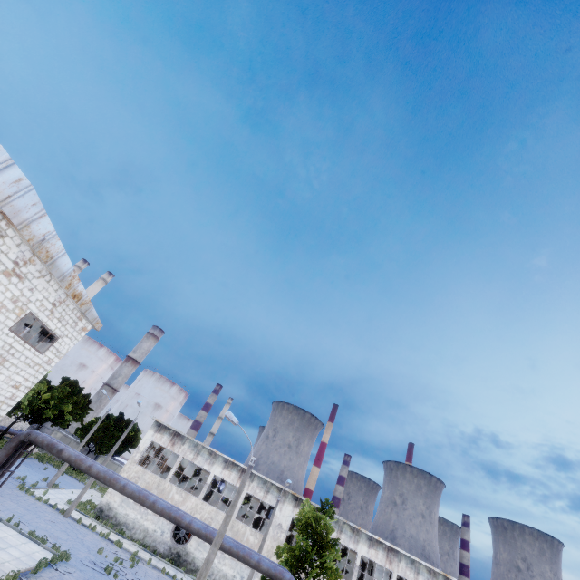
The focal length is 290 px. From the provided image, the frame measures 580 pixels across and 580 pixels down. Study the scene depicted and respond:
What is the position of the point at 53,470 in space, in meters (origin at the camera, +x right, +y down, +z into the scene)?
(-31.92, 24.35, 39.06)

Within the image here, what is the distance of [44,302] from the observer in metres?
13.5

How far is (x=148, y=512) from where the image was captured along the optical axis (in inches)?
1179

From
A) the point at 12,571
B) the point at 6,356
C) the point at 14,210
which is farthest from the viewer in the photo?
the point at 12,571

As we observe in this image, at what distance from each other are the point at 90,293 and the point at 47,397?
106ft

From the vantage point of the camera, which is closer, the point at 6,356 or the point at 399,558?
the point at 6,356

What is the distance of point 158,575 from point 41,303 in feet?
83.3

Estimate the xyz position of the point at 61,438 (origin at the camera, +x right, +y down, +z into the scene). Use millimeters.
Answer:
(-37579, 24333, 47625)

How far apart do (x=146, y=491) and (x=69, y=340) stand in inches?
380

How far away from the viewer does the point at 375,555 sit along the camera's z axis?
31391mm

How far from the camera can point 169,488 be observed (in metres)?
31.3

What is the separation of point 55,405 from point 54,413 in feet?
5.41

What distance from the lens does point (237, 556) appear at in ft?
49.1

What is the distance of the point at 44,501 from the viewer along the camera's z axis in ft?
85.3

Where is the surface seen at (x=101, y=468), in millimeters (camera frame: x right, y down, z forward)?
(-10385, 9885, 16016)

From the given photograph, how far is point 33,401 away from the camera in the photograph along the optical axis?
3566cm

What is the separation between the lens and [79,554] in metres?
20.2

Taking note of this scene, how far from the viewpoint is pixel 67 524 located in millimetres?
24219

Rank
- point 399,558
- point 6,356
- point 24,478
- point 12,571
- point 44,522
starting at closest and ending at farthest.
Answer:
1. point 6,356
2. point 12,571
3. point 44,522
4. point 24,478
5. point 399,558

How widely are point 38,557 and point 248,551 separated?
42.7 ft

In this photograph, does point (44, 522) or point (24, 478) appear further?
point (24, 478)

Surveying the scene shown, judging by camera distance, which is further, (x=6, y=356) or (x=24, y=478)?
(x=24, y=478)

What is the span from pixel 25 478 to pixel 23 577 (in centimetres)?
1931
